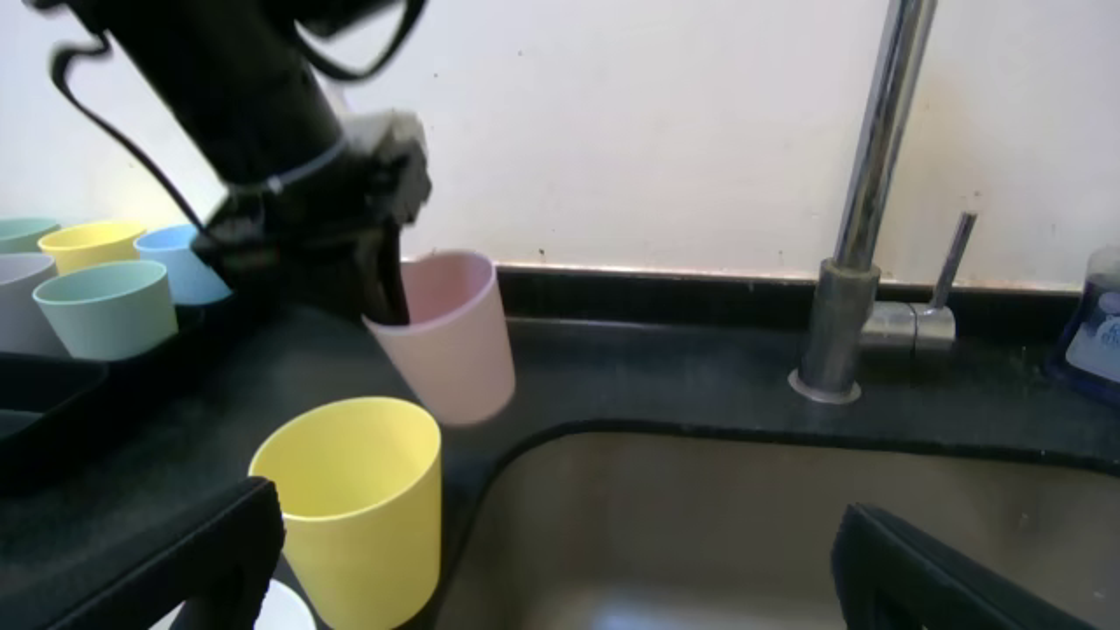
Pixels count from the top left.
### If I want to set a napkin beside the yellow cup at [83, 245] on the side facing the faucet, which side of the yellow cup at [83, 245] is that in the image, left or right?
right

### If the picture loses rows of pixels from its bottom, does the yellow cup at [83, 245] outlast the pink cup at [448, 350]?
yes

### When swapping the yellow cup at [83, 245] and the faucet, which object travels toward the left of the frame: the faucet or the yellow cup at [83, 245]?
the faucet

